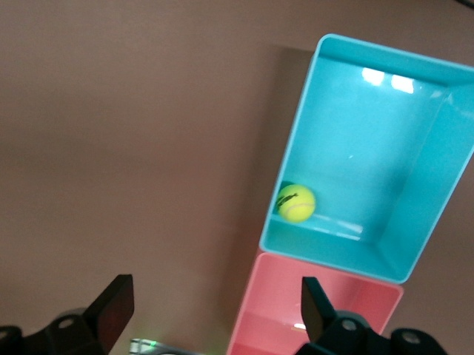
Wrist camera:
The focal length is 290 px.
what in-plane offset gets the end effector aligned with the blue bin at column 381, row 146 in the wrist cam view
Give it in millimeters. A rough figure will do. Answer: Right 256 mm, up 77 mm
What forward advance puts the fingertips level with the tennis ball? Give it in millimeters. A rough figure will do. Answer: 305 mm
What is the forward (approach-axis) distance from the jaw tips to the blue bin? Give it in millimeters. A rough figure will do. Answer: 330 mm
How far to the left or right of where the gripper is pointing is the tennis ball? Give it in millimeters. A rough figure will do. Answer: Right 106 mm
